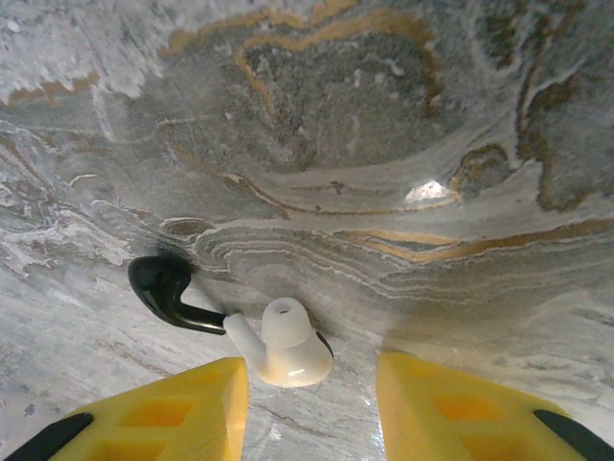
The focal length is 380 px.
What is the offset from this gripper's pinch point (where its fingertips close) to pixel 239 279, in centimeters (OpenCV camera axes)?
(-1.9, -2.3, 0.2)

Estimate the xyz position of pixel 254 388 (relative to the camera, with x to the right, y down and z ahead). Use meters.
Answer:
(-0.021, 0.061, 0.144)

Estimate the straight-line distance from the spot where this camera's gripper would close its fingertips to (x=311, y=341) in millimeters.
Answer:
8

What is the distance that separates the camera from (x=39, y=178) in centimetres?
10.1

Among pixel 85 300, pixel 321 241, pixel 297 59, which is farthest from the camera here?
pixel 85 300

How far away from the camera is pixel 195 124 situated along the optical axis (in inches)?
2.65

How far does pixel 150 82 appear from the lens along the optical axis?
65 mm

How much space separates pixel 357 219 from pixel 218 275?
0.047 meters

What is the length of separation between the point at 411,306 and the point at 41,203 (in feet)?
0.355

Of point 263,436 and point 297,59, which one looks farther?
point 263,436

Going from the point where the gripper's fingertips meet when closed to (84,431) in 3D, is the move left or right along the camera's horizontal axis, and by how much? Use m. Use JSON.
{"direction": "left", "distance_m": 0.037}

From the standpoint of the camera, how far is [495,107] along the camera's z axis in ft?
0.153

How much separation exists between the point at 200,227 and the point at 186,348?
0.076 meters

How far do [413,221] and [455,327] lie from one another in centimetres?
2.8

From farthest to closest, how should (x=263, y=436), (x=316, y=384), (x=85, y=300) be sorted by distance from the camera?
1. (x=263, y=436)
2. (x=85, y=300)
3. (x=316, y=384)

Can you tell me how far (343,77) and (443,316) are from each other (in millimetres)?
51

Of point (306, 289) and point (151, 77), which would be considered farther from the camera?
point (306, 289)

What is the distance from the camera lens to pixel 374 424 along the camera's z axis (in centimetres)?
12.4

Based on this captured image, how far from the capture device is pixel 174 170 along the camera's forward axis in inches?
3.06

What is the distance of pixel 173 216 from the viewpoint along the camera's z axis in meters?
0.089

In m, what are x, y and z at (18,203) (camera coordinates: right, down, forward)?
(-0.091, -0.008, 0.116)

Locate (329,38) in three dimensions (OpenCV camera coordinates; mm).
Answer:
(3, -25, 49)

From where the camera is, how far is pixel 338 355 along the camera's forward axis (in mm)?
102

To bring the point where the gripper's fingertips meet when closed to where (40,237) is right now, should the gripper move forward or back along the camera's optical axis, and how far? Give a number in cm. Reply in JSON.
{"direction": "forward", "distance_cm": 3.3}

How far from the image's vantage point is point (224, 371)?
8.1 centimetres

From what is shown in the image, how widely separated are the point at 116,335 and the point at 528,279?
0.544ft

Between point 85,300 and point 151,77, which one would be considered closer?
point 151,77
